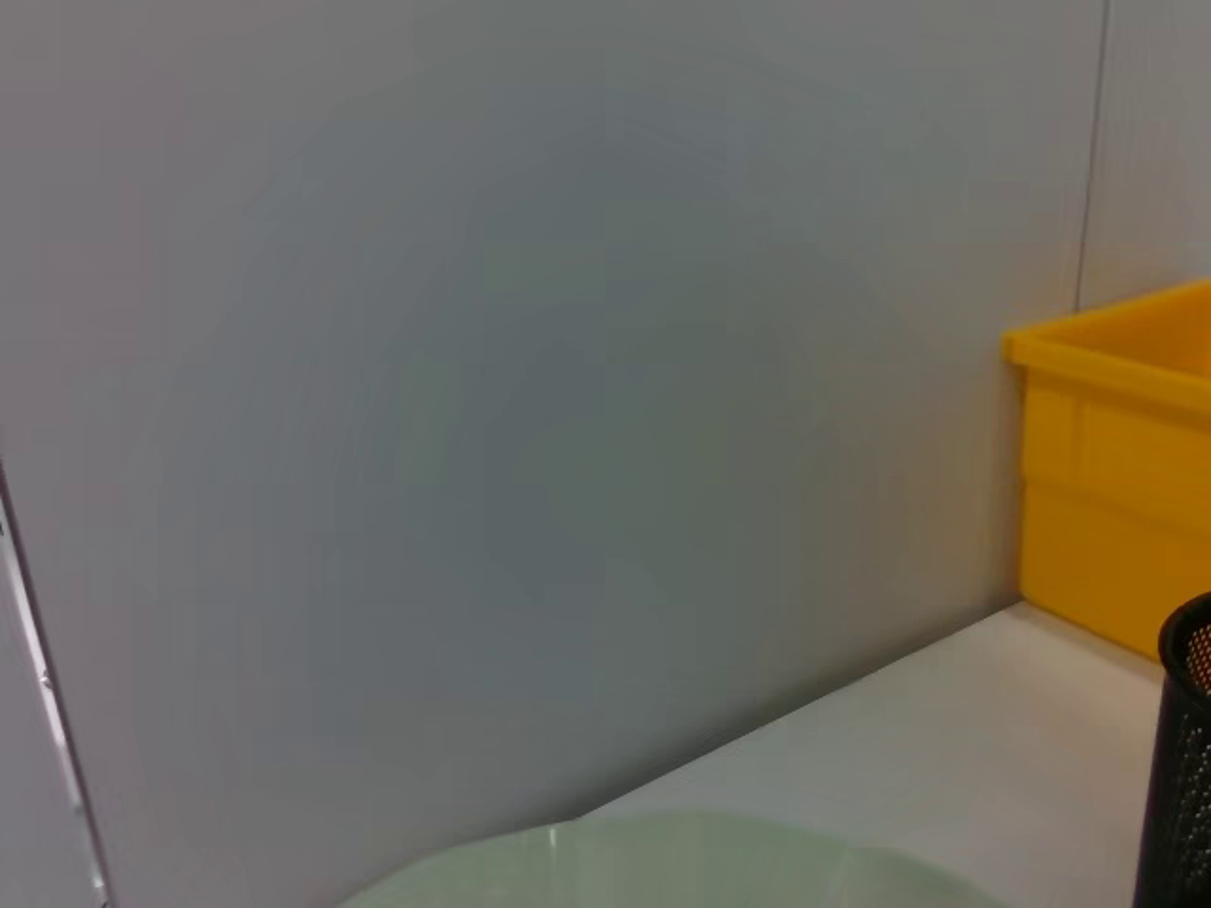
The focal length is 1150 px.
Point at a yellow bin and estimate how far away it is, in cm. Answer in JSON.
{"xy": [1117, 424], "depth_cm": 42.5}
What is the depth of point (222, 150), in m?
0.271
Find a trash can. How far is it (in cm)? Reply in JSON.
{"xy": [1175, 846], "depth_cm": 26.5}
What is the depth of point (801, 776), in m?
0.399
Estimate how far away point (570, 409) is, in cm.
34.7
